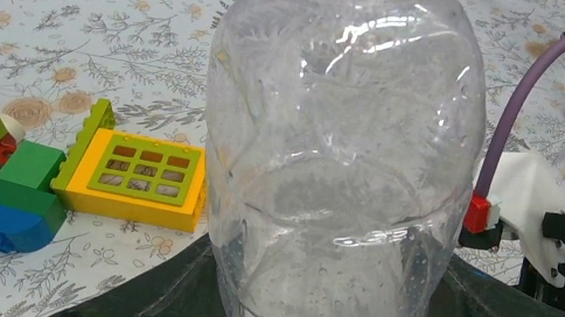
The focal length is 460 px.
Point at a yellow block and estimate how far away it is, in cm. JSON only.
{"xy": [85, 199], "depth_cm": 34.9}
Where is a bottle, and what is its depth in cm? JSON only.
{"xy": [344, 111], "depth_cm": 6.9}
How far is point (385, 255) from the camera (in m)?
0.075
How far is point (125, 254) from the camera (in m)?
0.354
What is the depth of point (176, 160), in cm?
37.3
